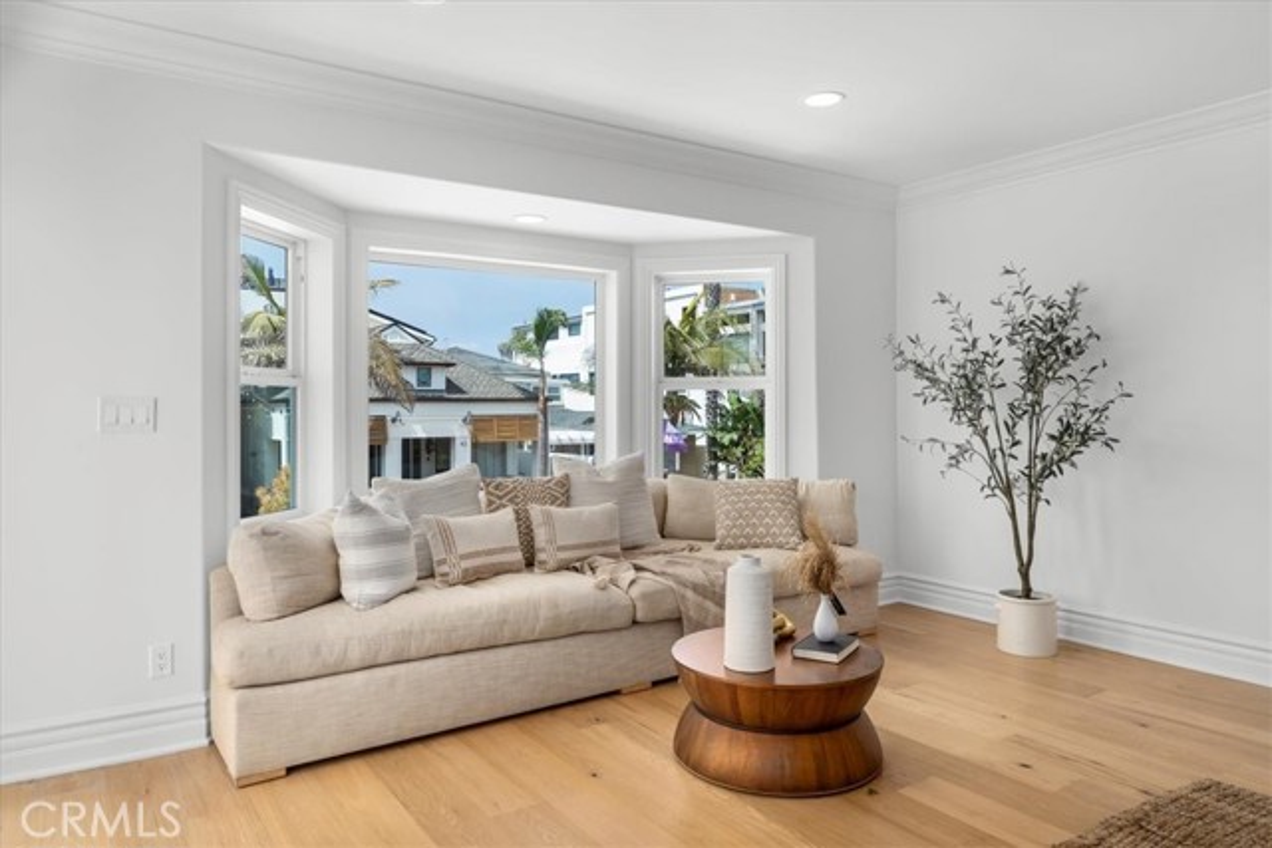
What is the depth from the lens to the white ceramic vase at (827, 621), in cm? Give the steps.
Edges: (821, 594), (827, 642)
True size across the line of sight ~ 16.5 cm
Size in pixels = sqrt((827 - 821)**2 + (642 - 594)**2) = 48 px
Focal length ~ 860 px
Distance from the camera = focal length * true size / size in pixels = 860 * 16.5 / 48 = 295.6 cm
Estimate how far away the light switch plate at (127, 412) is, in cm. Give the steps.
Edges: (97, 414), (157, 415)
True size across the line of sight ~ 20.9 cm
Size in pixels = sqrt((157 - 97)**2 + (415 - 414)**2) = 60 px
Distance from the camera = focal length * true size / size in pixels = 860 * 20.9 / 60 = 299.6 cm
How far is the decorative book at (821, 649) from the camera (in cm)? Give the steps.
Edges: (791, 648), (858, 648)
True size across the line of sight ~ 22.6 cm
Size in pixels = 858 - 791 = 67 px
Distance from the camera = focal length * true size / size in pixels = 860 * 22.6 / 67 = 290.1 cm
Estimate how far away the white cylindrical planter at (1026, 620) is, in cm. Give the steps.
Edges: (1019, 591), (1020, 657)
True size across the line of sight ~ 32.1 cm
Size in pixels = sqrt((1020 - 1019)**2 + (657 - 591)**2) = 66 px
Distance from the camera = focal length * true size / size in pixels = 860 * 32.1 / 66 = 418.3 cm
